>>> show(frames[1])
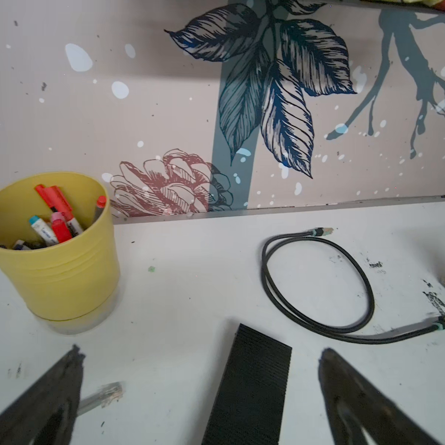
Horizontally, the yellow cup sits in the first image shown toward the left.
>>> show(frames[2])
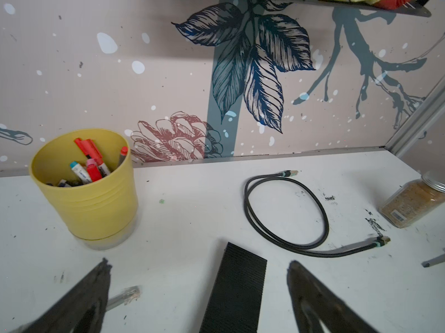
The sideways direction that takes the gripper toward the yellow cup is left.
